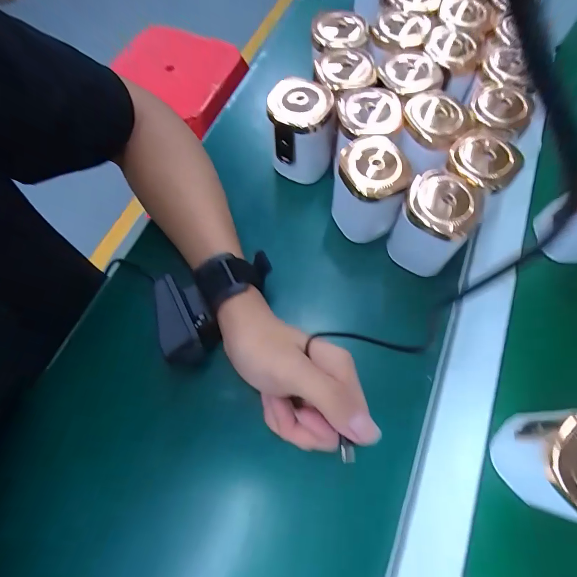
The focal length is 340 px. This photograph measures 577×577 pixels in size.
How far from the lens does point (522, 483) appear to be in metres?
0.23

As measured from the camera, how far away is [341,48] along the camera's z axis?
32.4cm

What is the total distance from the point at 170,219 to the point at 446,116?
10.09 inches

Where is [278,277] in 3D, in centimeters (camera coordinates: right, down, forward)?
(-1.0, -1.3, 38.7)

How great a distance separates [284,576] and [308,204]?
37.4cm

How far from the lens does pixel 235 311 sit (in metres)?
0.24

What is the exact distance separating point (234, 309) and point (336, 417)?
0.10 metres

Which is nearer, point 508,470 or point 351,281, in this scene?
point 508,470

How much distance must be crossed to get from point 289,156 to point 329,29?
149 mm

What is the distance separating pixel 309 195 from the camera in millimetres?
346

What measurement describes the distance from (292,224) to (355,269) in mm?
84

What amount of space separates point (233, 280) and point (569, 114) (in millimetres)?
591

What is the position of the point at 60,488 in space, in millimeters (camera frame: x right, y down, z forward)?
(-220, 194, 349)

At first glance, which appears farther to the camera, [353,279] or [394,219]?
[353,279]

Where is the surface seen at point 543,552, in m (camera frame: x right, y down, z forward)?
(0.316, 0.326, 0.396)

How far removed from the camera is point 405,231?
295 millimetres

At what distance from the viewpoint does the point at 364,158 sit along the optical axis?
297 millimetres

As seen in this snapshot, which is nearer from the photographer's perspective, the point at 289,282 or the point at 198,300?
the point at 198,300

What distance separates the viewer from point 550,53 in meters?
0.43

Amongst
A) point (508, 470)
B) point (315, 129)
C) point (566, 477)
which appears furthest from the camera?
point (315, 129)

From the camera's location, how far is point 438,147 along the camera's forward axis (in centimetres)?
28.1

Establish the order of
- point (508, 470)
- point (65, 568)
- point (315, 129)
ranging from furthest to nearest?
point (65, 568) → point (315, 129) → point (508, 470)

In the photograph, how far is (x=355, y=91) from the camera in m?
0.30
